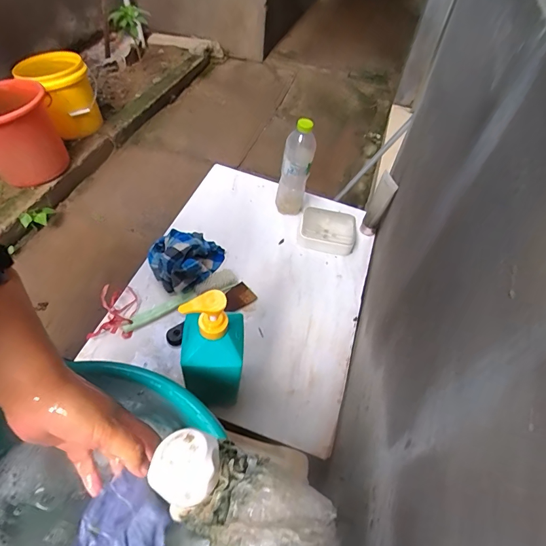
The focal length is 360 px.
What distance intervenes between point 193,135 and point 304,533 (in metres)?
1.751

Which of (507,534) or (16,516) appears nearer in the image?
(507,534)

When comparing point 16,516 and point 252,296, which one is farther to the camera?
point 252,296

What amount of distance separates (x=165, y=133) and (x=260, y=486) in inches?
67.60

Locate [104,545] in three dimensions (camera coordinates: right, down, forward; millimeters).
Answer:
(-161, 259, 347)

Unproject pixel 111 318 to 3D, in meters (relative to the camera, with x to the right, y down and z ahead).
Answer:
(-0.285, 0.080, 0.645)

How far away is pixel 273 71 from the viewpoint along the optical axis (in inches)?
80.23

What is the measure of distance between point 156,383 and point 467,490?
0.306 metres

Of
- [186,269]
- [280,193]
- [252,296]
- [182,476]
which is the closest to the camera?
[182,476]

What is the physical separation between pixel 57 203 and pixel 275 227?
951mm

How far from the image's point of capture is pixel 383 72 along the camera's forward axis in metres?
2.363

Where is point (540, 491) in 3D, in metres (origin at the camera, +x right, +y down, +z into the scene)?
(0.100, 0.082, 0.136)

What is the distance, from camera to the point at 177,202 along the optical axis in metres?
1.431

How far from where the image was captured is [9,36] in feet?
4.970

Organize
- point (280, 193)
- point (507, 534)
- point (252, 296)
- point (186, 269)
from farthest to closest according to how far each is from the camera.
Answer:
point (280, 193)
point (252, 296)
point (186, 269)
point (507, 534)

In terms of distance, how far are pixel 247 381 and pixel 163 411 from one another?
22.9cm

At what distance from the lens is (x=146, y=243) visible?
1301 millimetres

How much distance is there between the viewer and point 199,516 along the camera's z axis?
0.232 meters

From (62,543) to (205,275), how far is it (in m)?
0.435

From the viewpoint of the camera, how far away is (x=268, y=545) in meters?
0.211

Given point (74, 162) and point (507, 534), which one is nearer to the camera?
point (507, 534)

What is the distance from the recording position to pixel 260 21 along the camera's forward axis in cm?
202.7

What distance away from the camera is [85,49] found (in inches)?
83.28
